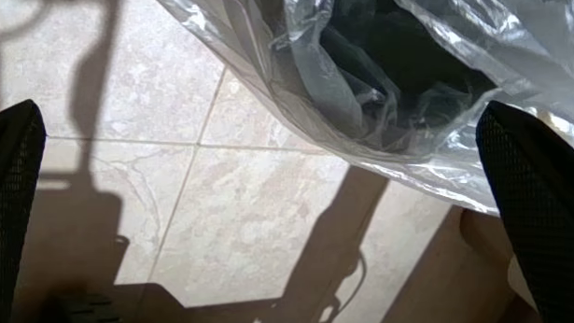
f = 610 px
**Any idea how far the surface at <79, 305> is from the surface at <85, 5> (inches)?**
11.6

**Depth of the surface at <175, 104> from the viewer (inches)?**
22.8

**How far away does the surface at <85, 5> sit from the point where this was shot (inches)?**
18.8

